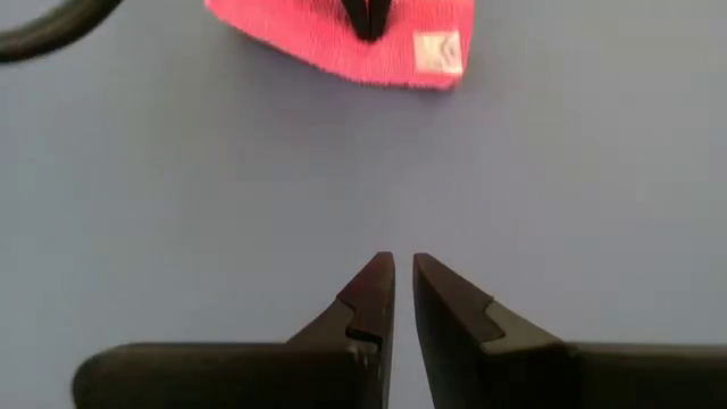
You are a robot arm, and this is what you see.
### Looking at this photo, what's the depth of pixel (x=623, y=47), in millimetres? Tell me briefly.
Roughly 263 millimeters from the viewpoint.

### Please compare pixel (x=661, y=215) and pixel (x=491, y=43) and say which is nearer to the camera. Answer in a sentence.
The closer one is pixel (x=661, y=215).

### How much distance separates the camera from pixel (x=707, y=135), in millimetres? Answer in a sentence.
I'd estimate 230 millimeters.

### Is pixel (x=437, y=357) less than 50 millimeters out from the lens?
no

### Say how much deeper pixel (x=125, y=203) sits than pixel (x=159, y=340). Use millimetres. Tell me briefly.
29 millimeters, approximately.

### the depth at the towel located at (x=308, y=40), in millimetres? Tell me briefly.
208 millimeters, roughly.

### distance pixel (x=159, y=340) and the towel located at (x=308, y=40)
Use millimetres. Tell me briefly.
Roughly 174 millimeters in a straight line.

